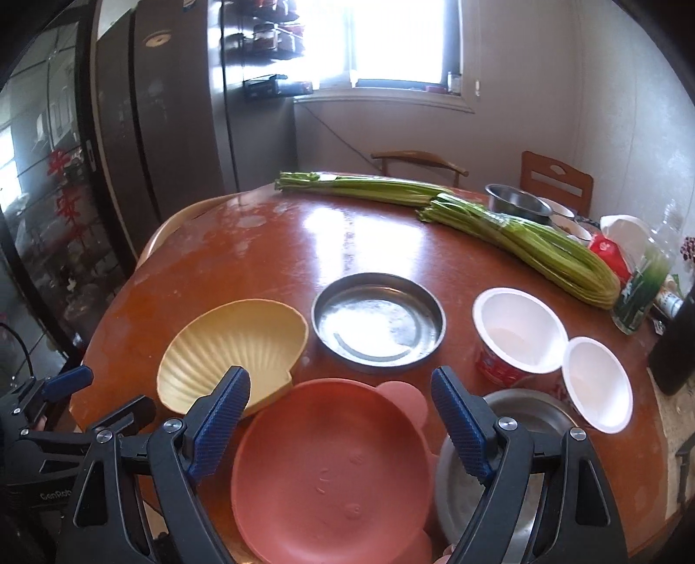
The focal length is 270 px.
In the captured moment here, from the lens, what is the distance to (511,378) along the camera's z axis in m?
0.202

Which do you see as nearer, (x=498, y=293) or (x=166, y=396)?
(x=166, y=396)

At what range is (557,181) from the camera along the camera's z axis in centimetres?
86.2

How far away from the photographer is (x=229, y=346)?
25.4cm

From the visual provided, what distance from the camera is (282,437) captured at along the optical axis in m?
0.183

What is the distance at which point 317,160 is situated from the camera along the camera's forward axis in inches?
52.68

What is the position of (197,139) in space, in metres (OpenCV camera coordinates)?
(-0.523, -0.565, 0.738)

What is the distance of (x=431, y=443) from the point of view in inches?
7.40

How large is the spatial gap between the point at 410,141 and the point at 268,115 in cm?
70.2

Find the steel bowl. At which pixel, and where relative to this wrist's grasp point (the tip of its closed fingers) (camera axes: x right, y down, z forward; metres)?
(469,499), offset (0.096, 0.118, 0.015)

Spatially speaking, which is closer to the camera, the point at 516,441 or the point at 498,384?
the point at 516,441

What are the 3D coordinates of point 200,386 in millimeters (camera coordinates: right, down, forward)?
(-133, 83, 215)

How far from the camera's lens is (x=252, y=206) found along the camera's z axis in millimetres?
554

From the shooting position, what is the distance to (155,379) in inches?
8.90

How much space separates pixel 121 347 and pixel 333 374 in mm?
276

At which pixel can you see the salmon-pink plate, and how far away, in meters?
(330,473), 0.168 meters

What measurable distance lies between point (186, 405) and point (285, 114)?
1346 millimetres

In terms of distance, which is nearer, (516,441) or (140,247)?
(516,441)

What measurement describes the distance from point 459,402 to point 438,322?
0.198 meters

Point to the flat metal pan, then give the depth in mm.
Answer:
[379,321], 292 mm
